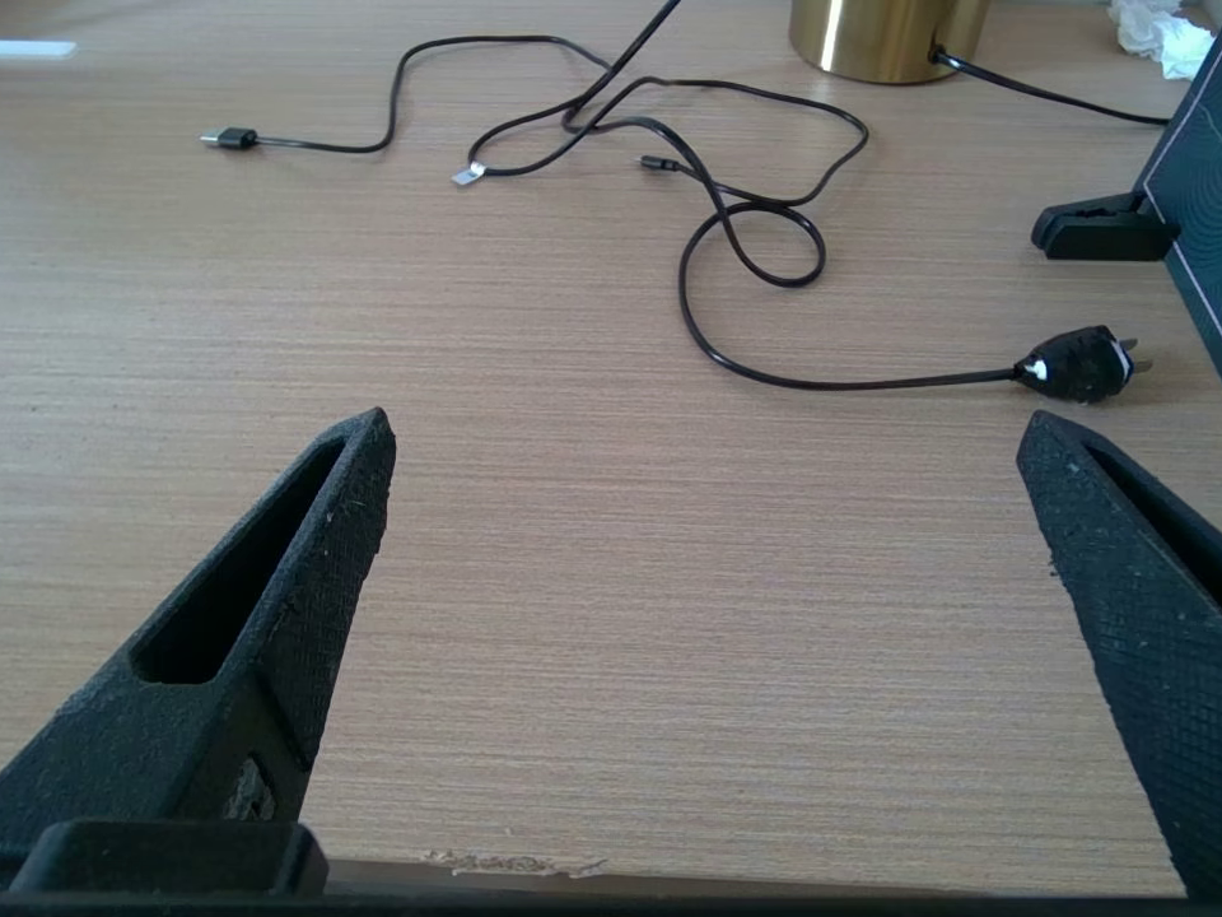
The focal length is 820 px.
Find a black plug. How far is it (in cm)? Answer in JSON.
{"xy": [1078, 367], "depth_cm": 33.8}
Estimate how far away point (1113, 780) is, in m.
0.257
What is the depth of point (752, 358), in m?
0.359
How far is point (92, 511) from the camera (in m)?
0.314
